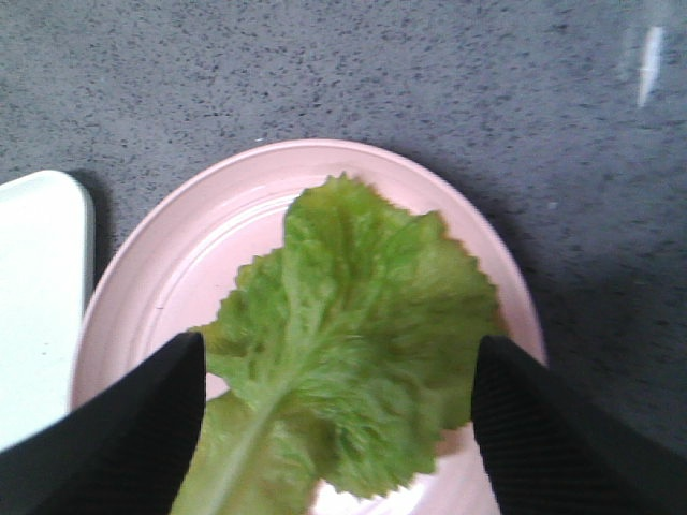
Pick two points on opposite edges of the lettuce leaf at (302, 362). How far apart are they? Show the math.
Physical size ≈ 11.4 cm
Edges: (210, 323), (455, 428)
Apparent size = √((455 - 210)² + (428 - 323)²) = 267 px
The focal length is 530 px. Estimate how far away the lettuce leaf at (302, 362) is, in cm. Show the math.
Depth = focal length × physical size / apparent size = 530 × 11.4 / 267 = 22.6 cm
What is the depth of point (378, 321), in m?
0.21
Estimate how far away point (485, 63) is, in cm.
23.8
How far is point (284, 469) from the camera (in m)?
0.21
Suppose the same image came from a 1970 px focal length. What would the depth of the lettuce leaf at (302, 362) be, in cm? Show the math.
Depth = focal length × physical size / apparent size = 1970 × 11.4 / 267 = 84.1 cm
